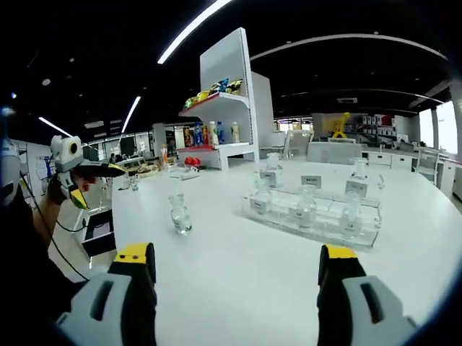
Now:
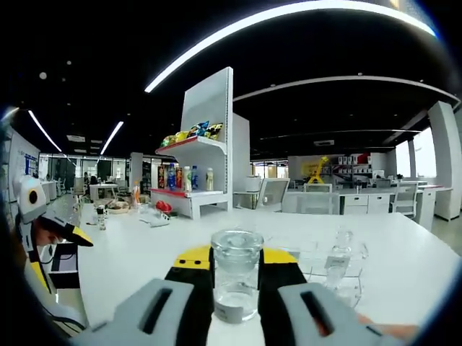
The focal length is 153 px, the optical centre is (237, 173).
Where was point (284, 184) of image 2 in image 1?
[308, 136]
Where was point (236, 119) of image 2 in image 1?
[255, 77]
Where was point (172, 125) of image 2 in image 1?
[191, 90]
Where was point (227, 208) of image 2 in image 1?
[254, 159]
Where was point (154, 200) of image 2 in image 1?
[183, 158]
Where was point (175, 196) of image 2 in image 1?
[203, 150]
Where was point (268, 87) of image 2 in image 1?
[285, 44]
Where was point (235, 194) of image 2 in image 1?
[261, 149]
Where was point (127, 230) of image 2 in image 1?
[159, 186]
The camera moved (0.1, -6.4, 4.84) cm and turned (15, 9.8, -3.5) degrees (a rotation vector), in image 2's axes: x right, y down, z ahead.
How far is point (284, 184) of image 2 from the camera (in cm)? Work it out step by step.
Match in image 1: (308, 136)
Lens distortion: too large to triangulate
Depth by eye ≈ 166.5 cm
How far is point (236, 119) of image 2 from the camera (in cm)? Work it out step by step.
Match in image 1: (255, 77)
Lens distortion: too large to triangulate
Depth by eye ≈ 349.0 cm
